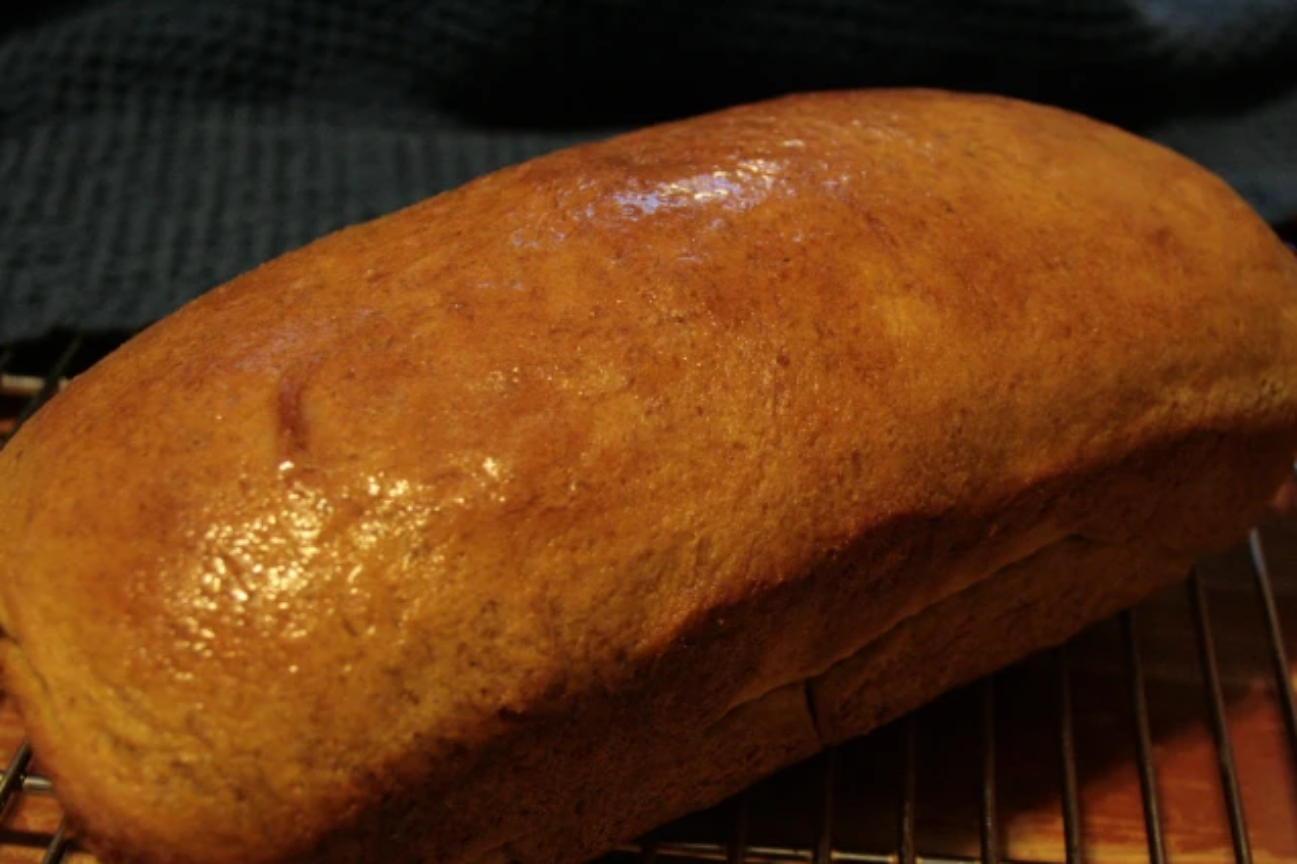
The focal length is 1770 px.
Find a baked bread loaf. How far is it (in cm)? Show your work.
Location: (619, 499)
Endpoints: (27, 713), (1293, 264)
Size in pixels = √((1293 - 27)² + (713 - 264)²) = 1343 px
Physical size ≈ 20.5 cm
Depth = focal length × physical size / size in pixels = 1770 × 20.5 / 1343 = 27.0 cm
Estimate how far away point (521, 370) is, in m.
0.264
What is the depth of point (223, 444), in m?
0.255
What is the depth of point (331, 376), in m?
0.262
